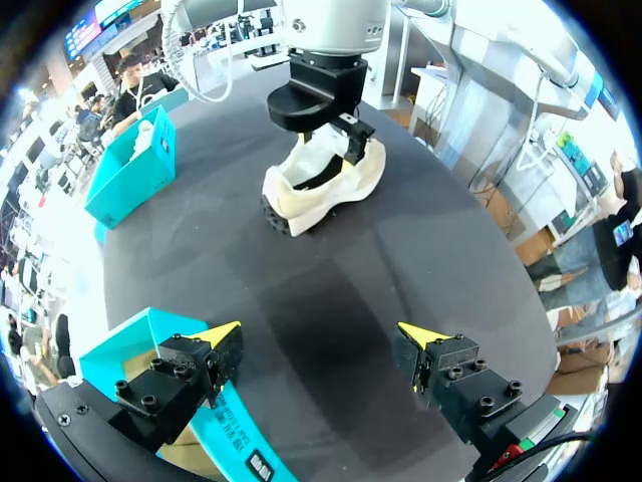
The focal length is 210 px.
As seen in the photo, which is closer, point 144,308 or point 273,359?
point 273,359

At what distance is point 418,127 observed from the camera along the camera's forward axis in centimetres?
116.2

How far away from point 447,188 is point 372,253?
0.262 meters

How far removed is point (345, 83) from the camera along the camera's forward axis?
0.552ft

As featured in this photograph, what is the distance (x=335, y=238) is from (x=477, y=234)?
0.317 meters

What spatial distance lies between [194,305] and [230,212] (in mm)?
204

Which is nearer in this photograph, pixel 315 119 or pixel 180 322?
pixel 315 119

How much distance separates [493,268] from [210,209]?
0.628 m

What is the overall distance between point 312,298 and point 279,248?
108 millimetres

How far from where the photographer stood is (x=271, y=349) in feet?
0.995

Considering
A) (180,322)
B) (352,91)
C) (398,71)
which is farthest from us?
(398,71)

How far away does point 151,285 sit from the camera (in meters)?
0.353

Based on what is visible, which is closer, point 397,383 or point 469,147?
point 397,383

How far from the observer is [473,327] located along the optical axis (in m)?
0.293

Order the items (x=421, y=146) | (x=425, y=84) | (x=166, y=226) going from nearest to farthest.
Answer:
(x=166, y=226) → (x=421, y=146) → (x=425, y=84)

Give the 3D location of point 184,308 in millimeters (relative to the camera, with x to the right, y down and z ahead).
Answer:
(-257, 119, 332)

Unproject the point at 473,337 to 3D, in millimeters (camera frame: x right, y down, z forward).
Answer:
(283, 168, 285)

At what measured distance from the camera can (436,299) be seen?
0.322 metres

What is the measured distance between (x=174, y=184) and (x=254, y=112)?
0.349m

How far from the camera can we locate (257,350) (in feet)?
0.992

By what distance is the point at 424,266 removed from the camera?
13.72 inches

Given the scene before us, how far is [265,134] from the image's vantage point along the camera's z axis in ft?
1.715

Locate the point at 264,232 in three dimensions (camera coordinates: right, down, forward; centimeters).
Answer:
(-10.3, -2.5, 39.1)
